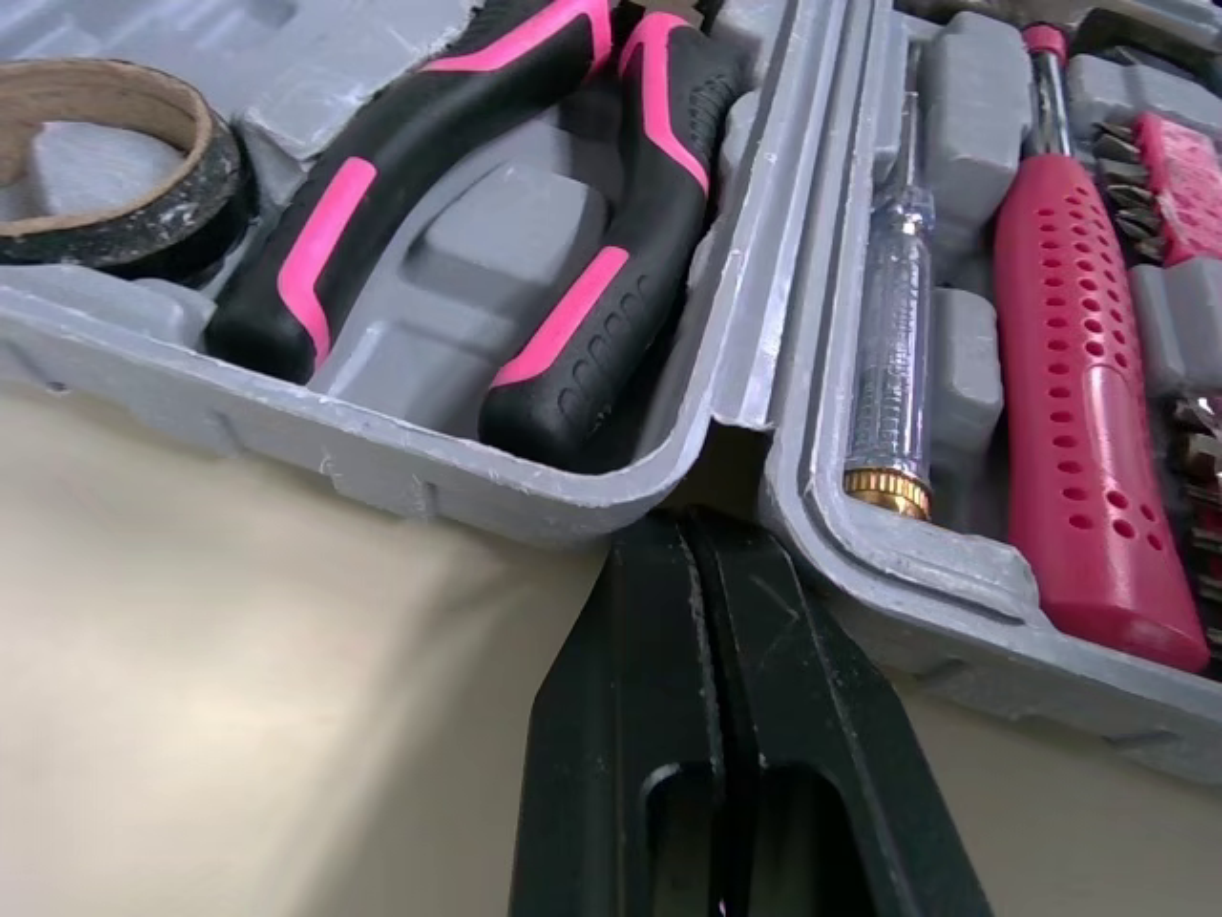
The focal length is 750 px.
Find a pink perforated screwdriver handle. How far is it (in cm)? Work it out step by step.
Pixel: (1098, 365)
Opposite edges: (1010, 436), (1142, 407)
Span in pixels = √((1142 − 1010)² + (436 − 407)²) = 135 px
True span ≈ 1.9 cm
Distance = focal length × true span ÷ span in pixels = 750 × 1.9 ÷ 135 = 10.6 cm
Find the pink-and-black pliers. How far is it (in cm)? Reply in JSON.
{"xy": [604, 310], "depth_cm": 8.8}
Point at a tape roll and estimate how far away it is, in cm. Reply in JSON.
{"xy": [105, 161], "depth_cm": 9.5}
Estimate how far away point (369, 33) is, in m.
0.113
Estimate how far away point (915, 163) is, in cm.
12.6
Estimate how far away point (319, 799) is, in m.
0.080
